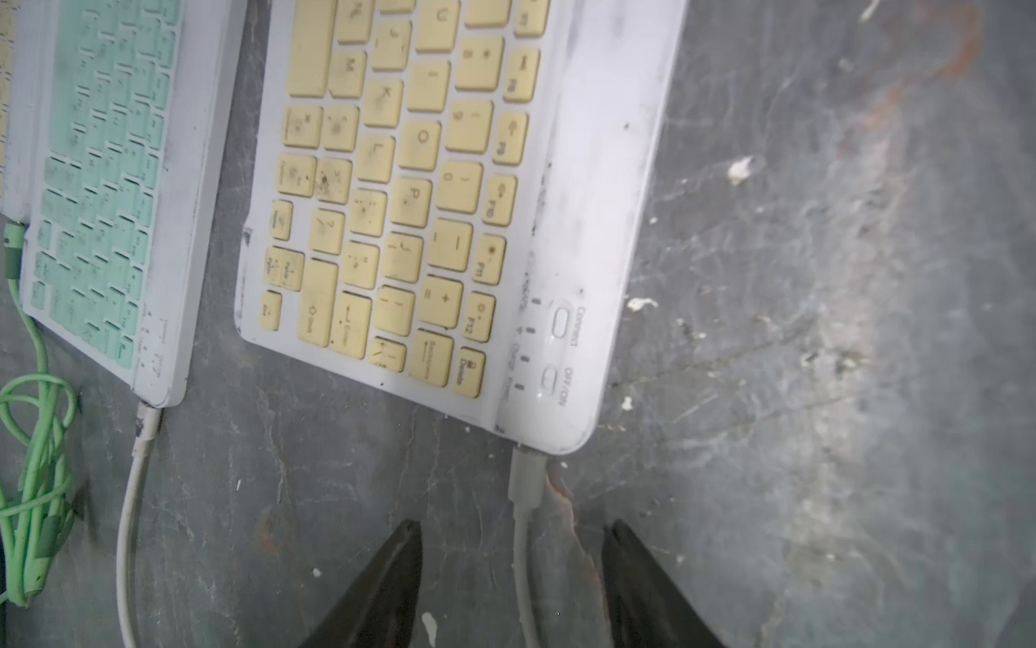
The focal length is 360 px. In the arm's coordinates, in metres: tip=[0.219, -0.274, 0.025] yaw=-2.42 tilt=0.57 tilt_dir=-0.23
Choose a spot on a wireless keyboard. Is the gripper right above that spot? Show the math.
Wireless keyboard: pixel (418, 98)
Where the gripper would land: (534, 500)
Offset right in the image ~ -0.037 m
Offset up in the image ~ 0.119 m
Image right, in the arm's axes = (cos(yaw), sin(yaw)) = (cos(-2.42), sin(-2.42)) = (-0.751, -0.661)
Image up, in the arm's axes = (-sin(yaw), cos(yaw)) = (0.661, -0.751)
Move = offset right * image right + offset up * image up = -0.037 * (-0.751, -0.661) + 0.119 * (0.661, -0.751) = (0.106, -0.065) m
Target = tip + move = (0.219, -0.274) + (0.106, -0.065) = (0.325, -0.339) m
Length of the move = sqrt(0.106**2 + (-0.065)**2) = 0.124 m
Lined up (within 0.02 m)? 0.124 >= 0.02, so no
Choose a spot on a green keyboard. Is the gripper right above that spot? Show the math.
Green keyboard: pixel (116, 36)
Where the gripper would land: (534, 500)
Offset right in the image ~ -0.202 m
Offset up in the image ~ 0.178 m
Image right, in the arm's axes = (cos(yaw), sin(yaw)) = (cos(-2.42), sin(-2.42)) = (-0.751, -0.661)
Image up, in the arm's axes = (-sin(yaw), cos(yaw)) = (0.661, -0.751)
Move = offset right * image right + offset up * image up = -0.202 * (-0.751, -0.661) + 0.178 * (0.661, -0.751) = (0.269, 0.000) m
Target = tip + move = (0.219, -0.274) + (0.269, 0.000) = (0.488, -0.274) m
Length of the move = sqrt(0.269**2 + 0.000**2) = 0.269 m
Lined up (within 0.02 m)? 0.269 >= 0.02, so no
